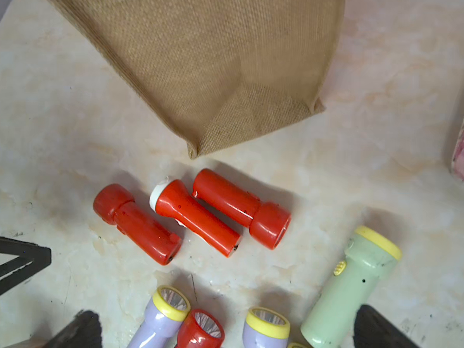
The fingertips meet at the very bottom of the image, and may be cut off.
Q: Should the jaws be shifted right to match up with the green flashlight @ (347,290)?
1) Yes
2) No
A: 1
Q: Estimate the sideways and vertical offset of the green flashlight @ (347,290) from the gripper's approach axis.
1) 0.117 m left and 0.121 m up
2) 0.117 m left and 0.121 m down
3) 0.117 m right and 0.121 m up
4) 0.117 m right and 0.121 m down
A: 4
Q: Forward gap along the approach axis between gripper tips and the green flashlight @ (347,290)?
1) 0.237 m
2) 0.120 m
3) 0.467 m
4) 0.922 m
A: 2
